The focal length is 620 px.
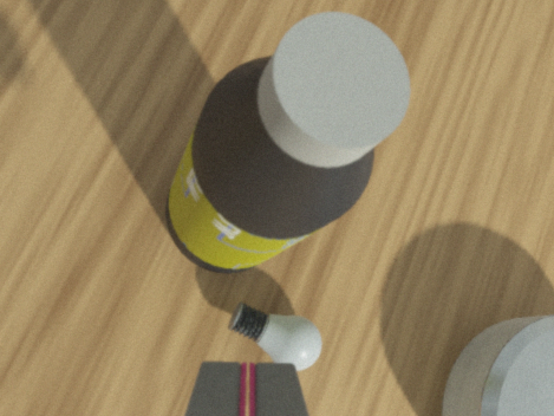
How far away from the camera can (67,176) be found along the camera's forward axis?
236 mm

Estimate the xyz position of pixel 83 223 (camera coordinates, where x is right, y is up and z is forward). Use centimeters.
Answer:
(-7.4, -0.6, 23.3)

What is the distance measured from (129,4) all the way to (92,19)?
0.66 inches

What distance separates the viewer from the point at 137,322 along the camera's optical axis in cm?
23.1

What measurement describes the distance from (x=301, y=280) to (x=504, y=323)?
8.6cm

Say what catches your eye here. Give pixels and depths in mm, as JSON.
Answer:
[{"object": "bulb", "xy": [279, 335], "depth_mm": 226}, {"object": "bottle", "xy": [286, 143], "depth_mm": 134}]

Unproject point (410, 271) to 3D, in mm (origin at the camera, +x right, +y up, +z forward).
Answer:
(56, -27, 266)

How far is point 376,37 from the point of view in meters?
0.134

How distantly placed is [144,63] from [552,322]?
18.9 centimetres

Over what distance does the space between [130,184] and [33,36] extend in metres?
0.071

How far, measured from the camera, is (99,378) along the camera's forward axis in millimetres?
222

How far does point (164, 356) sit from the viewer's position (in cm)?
23.0

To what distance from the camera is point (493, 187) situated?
286 mm

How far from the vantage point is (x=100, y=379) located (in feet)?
0.730

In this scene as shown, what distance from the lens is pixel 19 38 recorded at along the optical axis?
243mm
